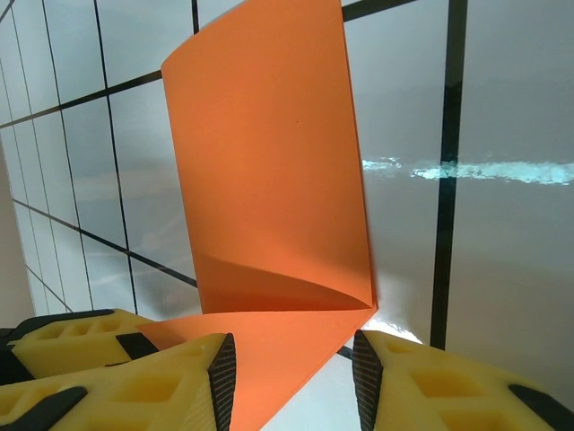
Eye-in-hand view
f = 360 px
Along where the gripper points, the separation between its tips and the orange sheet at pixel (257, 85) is 0.06 meters.
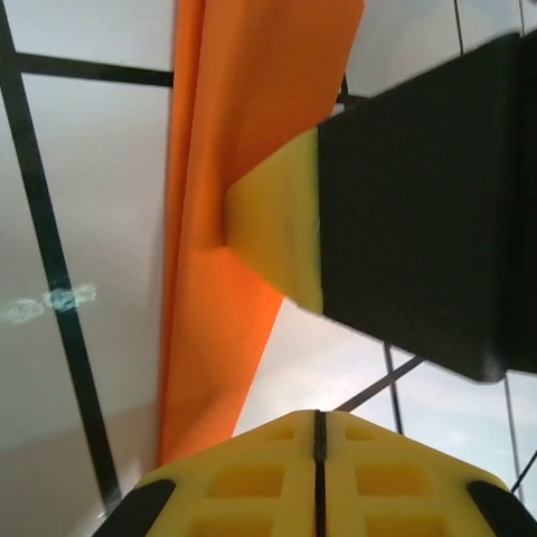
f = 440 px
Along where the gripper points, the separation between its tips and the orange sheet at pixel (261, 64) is 0.07 meters.
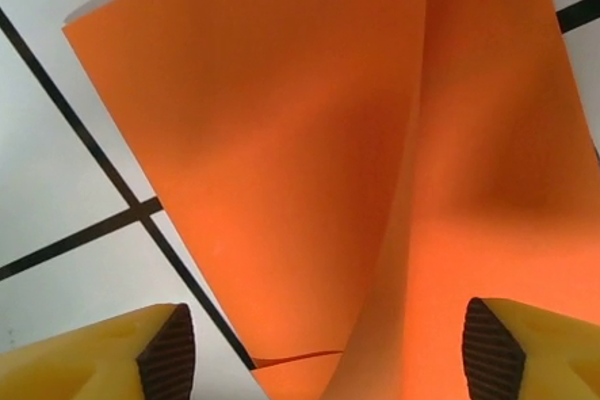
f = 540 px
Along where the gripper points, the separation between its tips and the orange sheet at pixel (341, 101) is 0.03 meters.
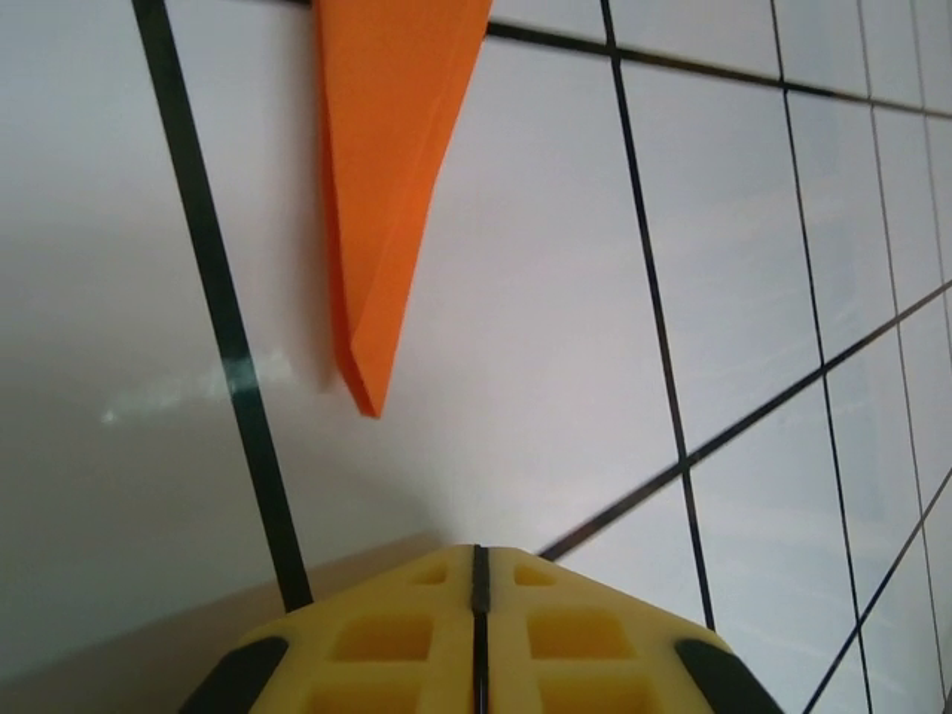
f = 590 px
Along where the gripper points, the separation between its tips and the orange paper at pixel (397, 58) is 0.03 meters.
